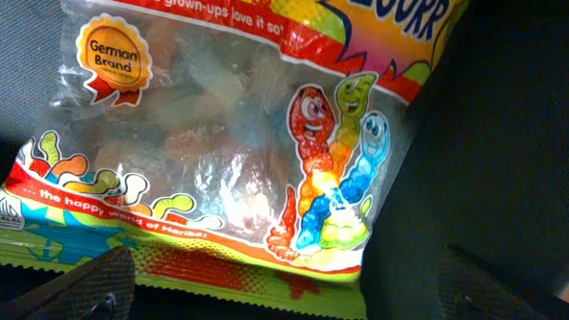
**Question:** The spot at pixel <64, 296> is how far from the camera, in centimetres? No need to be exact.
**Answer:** ~7 centimetres

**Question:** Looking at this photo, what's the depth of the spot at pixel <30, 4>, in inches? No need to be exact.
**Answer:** ~4 inches

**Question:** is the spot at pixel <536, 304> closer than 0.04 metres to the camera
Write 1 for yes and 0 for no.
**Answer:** 0

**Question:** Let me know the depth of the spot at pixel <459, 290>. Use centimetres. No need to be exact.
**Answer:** ~8 centimetres

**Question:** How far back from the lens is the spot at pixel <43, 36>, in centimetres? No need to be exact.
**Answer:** ~11 centimetres

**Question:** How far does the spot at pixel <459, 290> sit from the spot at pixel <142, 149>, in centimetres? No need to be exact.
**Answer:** ~11 centimetres

